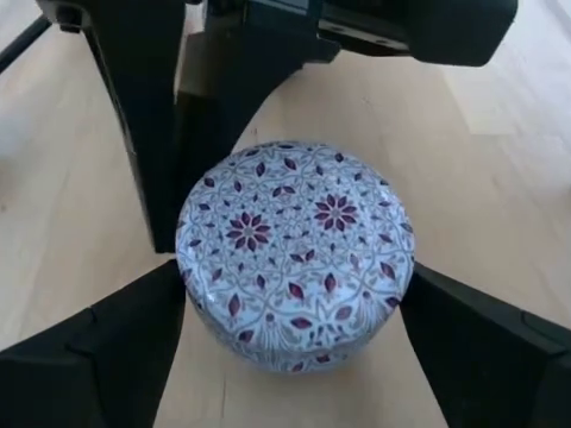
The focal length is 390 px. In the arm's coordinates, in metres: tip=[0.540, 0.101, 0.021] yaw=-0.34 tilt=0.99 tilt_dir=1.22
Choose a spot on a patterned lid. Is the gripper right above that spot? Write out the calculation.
Patterned lid: at (297, 239)
Spot straight below the gripper: (297, 276)
Offset right in the image ≈ -0.002 m
Offset up in the image ≈ -0.002 m
Image right, in the arm's axes = (cos(yaw), sin(yaw)) = (cos(-0.34), sin(-0.34)) = (0.943, -0.333)
Image up, in the arm's axes = (-sin(yaw), cos(yaw)) = (0.333, 0.943)
Move = offset right × image right + offset up × image up = -0.002 × (0.943, -0.333) + (-0.002) × (0.333, 0.943) = (-0.003, -0.001) m
New position = tip + move = (0.540, 0.101) + (-0.003, -0.001) = (0.537, 0.100) m
Length of the move = √((-0.003)² + (-0.001)²) = 0.003 m
Lined up (within 0.02 m)? 0.003 < 0.02, so yes
